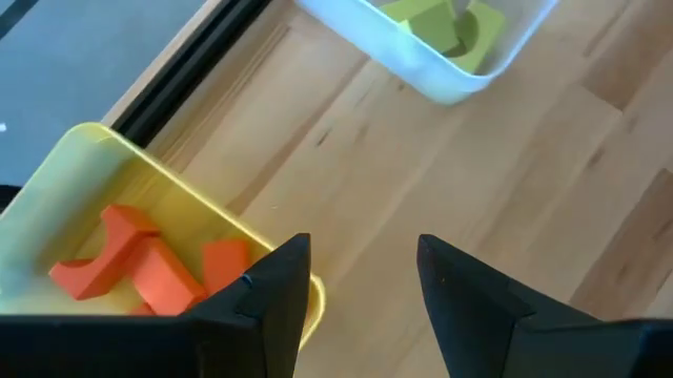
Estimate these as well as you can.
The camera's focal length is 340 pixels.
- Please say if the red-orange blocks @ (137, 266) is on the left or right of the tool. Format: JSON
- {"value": "left"}
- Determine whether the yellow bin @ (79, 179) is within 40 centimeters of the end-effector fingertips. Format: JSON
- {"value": true}
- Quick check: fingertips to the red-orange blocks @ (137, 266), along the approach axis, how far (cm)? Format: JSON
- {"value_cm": 10.7}
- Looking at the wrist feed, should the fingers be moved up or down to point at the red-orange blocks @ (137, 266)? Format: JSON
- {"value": "down"}
